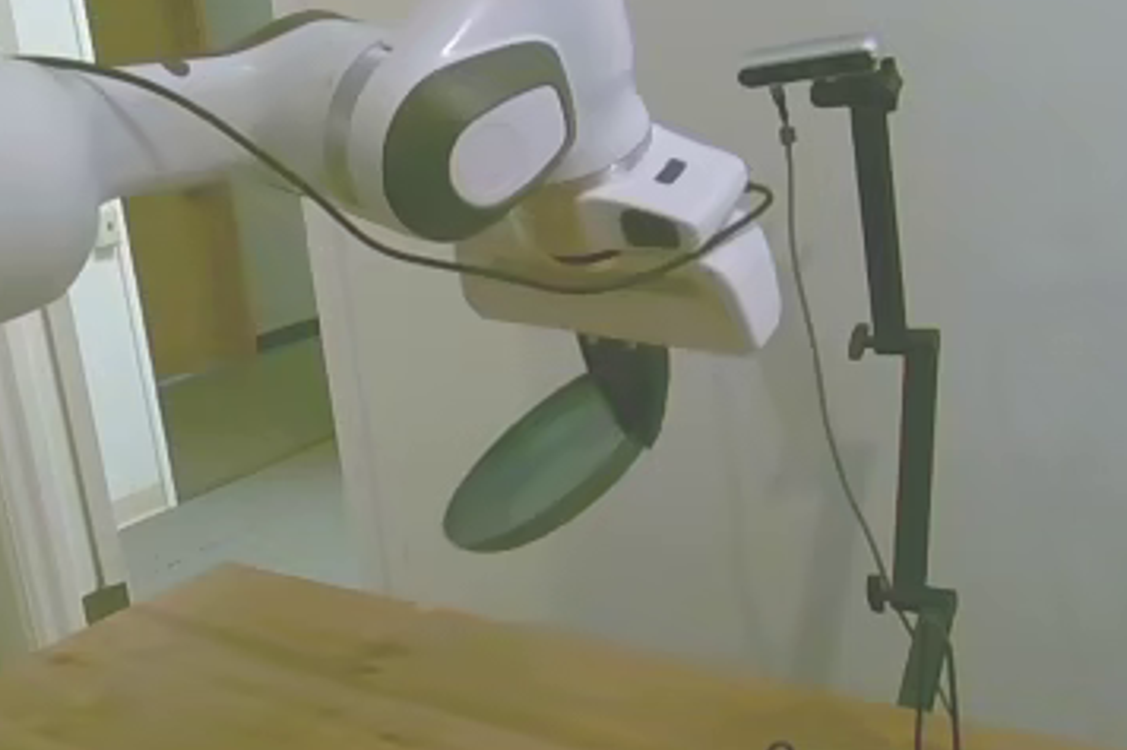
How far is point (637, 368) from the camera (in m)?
0.752
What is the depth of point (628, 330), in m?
0.724
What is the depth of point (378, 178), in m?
0.575
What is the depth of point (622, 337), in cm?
74.1
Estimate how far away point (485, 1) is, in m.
0.576
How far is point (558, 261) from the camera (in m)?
0.700
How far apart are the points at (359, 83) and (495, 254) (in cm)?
19.2
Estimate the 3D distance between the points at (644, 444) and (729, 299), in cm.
16.2
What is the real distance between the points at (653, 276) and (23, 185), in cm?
36.0
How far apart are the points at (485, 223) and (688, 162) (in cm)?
13.3
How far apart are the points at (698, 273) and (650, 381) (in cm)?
11.0
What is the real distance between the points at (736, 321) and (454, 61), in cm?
21.2
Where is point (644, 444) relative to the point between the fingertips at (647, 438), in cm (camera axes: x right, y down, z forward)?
-0.4, 0.4, -1.1
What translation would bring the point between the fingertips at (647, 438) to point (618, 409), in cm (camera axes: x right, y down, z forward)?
-2.2, -1.8, -2.0
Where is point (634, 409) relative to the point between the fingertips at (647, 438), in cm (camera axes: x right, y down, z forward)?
-1.3, -1.8, -2.9
